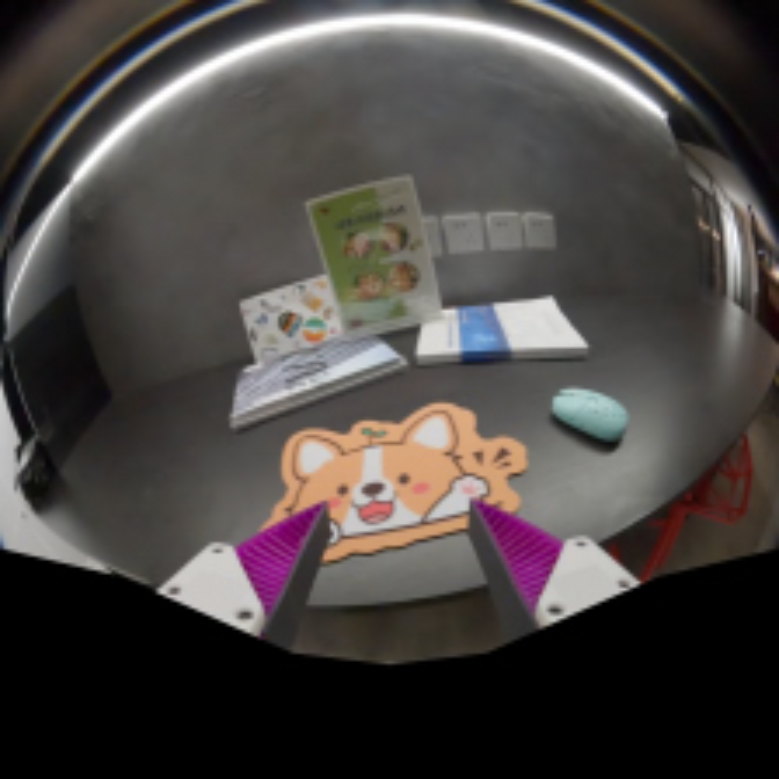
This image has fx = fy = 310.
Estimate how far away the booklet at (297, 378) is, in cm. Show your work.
Actual size ≈ 30.2 cm
Edges: (233, 402), (387, 345)
Apparent size = √((387 − 233)² + (402 − 345)²) = 164 px
Distance from the camera = focal length × actual size ÷ apparent size = 310 × 30.2 ÷ 164 = 57.1 cm
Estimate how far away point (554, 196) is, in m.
0.558
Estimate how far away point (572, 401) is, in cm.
31.0
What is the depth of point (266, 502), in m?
0.301
